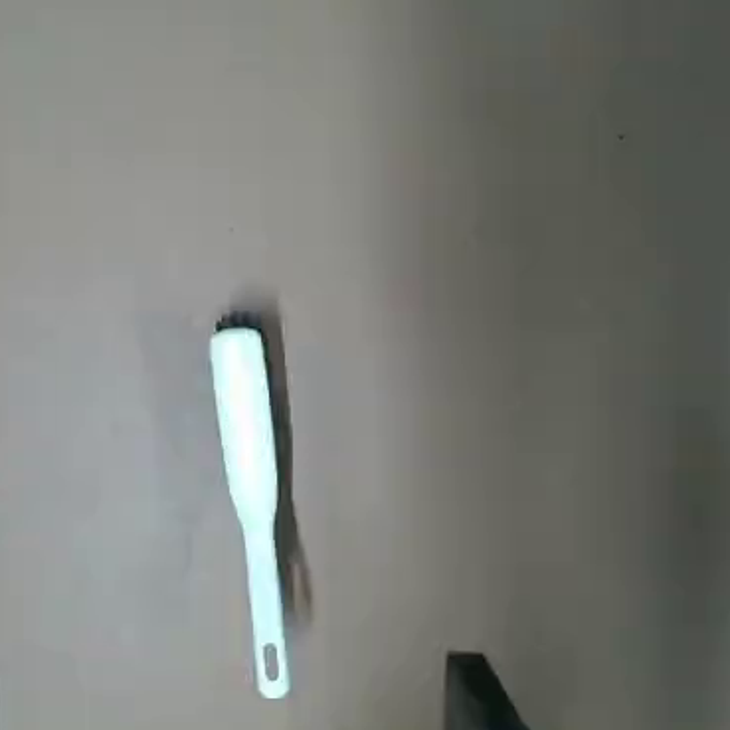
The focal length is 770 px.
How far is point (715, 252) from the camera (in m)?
0.583
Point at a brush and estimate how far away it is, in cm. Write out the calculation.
Position in the image: (248, 497)
Endpoints: (232, 315), (279, 698)
Span in the image = √((279 − 232)² + (698 − 315)²) = 386 px
True span ≈ 29.3 cm
Depth = focal length × true span ÷ span in the image = 770 × 29.3 ÷ 386 = 58.4 cm
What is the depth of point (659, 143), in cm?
56.9
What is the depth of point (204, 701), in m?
0.669
